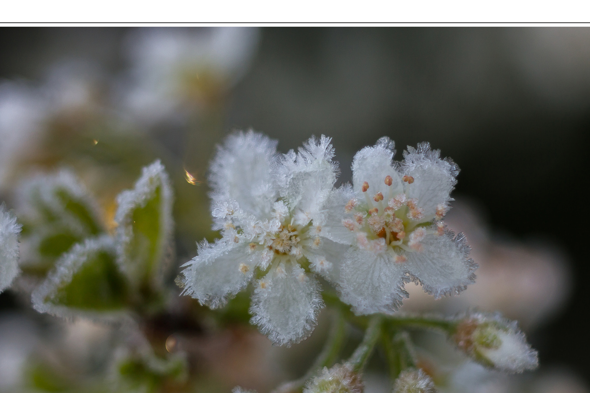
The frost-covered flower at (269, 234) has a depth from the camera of 0.06 m.
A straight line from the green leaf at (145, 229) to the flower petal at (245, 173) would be 0.01 m long.
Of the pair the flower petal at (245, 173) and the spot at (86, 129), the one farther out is the spot at (86, 129).
